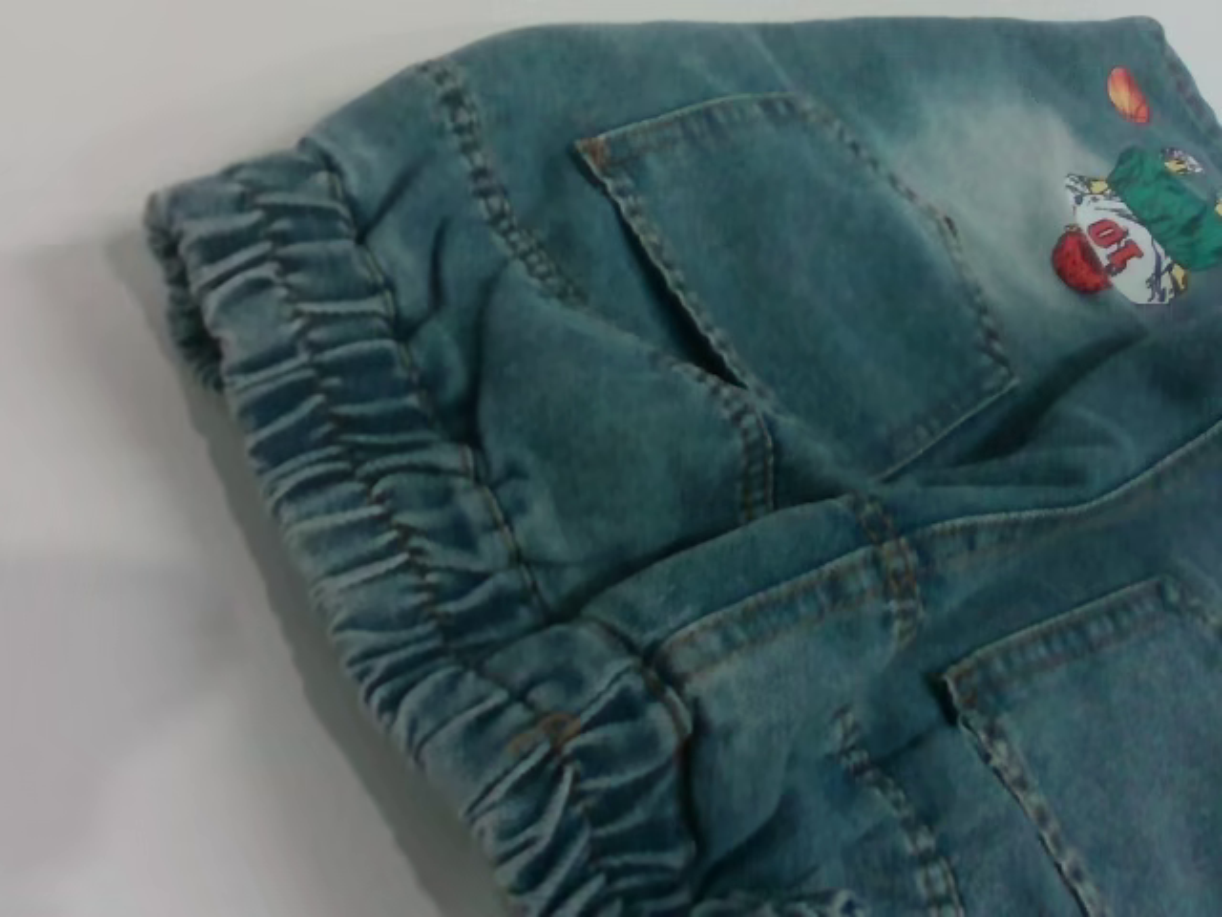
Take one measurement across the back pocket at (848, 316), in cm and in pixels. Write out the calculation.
Physical size ≈ 12.5 cm
Edge pixels: (707, 104), (933, 442)
Size in the image = sqrt((933 - 707)^2 + (442 - 104)^2) = 407 px
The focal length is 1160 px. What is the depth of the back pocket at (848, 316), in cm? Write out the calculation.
Distance = focal length * physical size / size in the image = 1160 * 12.5 / 407 = 35.6 cm
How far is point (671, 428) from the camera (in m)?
0.277
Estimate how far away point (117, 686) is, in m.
0.222
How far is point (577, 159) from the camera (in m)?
0.326
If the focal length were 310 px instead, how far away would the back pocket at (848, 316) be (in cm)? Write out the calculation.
Distance = focal length * physical size / size in the image = 310 * 12.5 / 407 = 9.5 cm
